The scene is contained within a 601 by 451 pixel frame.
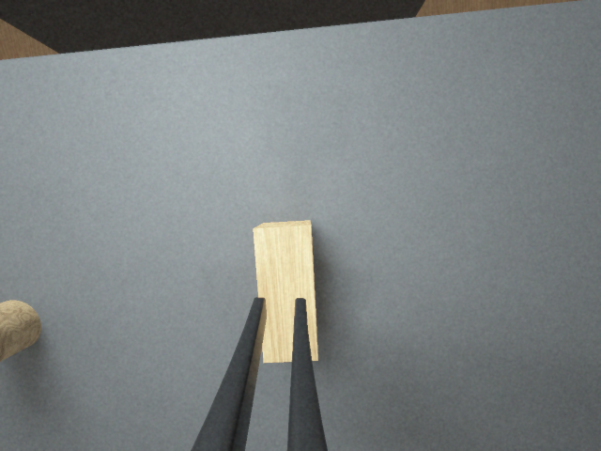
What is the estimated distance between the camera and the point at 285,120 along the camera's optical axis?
6.81 inches

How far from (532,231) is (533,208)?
1.7 cm

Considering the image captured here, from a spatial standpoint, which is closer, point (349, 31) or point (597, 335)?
point (349, 31)

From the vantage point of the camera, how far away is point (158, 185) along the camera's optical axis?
17.9 cm

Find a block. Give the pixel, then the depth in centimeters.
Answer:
(285,284), 14.8 centimeters

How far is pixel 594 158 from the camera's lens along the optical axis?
0.172m

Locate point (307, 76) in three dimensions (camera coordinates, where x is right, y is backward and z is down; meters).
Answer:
(0.005, -0.169, -0.103)

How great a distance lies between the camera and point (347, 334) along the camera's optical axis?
0.622ft

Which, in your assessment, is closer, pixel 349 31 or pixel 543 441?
pixel 349 31

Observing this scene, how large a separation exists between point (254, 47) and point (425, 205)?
0.164m

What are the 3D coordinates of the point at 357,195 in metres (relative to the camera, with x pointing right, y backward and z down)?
(0.041, -0.178, -0.022)

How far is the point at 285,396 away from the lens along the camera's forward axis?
0.196 meters

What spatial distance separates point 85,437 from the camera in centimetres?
20.3

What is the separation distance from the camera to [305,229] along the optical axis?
144mm

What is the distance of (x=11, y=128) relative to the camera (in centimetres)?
17.7

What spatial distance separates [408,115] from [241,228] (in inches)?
5.69

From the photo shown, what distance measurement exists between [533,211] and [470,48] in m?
0.123
